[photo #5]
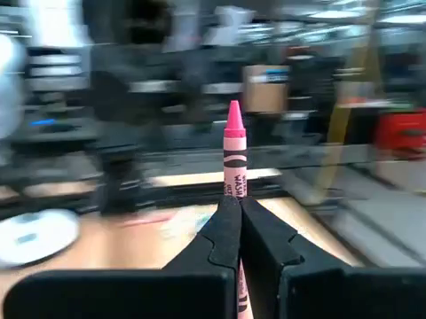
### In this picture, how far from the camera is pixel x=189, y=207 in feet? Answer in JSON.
{"estimate_ft": 2.0}

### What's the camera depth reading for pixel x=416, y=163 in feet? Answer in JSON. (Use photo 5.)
{"estimate_ft": 11.1}

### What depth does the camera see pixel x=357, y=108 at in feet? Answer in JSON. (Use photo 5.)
{"estimate_ft": 7.8}

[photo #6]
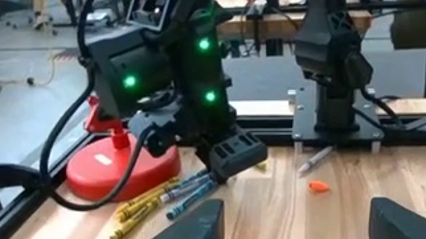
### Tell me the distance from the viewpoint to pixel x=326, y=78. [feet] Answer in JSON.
{"estimate_ft": 1.9}

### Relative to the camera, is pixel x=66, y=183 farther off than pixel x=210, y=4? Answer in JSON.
{"estimate": true}

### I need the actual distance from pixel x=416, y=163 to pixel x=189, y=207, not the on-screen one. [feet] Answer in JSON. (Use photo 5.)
{"estimate_ft": 12.3}

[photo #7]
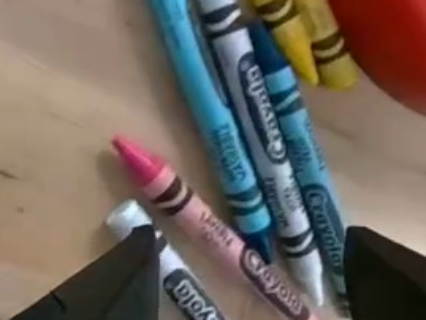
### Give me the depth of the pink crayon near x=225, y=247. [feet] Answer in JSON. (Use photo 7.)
{"estimate_ft": 0.4}

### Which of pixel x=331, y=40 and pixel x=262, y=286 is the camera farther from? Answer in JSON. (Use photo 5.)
{"estimate": "pixel x=331, y=40"}

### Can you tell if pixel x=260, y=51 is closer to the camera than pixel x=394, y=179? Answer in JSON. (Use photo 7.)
{"estimate": true}

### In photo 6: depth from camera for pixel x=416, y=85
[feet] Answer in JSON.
{"estimate_ft": 4.9}

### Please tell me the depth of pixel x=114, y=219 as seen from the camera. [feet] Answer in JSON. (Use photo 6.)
{"estimate_ft": 1.6}

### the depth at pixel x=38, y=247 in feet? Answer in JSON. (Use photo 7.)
{"estimate_ft": 0.4}

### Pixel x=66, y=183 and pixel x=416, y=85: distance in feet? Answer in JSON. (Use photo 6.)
{"estimate_ft": 4.3}

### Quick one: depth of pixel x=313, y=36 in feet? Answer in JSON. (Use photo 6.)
{"estimate_ft": 1.8}

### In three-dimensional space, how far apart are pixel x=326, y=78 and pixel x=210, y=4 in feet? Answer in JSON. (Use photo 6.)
{"estimate_ft": 0.7}

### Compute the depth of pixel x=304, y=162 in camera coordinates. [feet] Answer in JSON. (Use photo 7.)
{"estimate_ft": 0.4}

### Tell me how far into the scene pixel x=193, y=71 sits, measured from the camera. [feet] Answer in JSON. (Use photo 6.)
{"estimate_ft": 1.5}

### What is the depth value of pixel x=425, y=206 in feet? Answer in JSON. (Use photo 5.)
{"estimate_ft": 7.8}

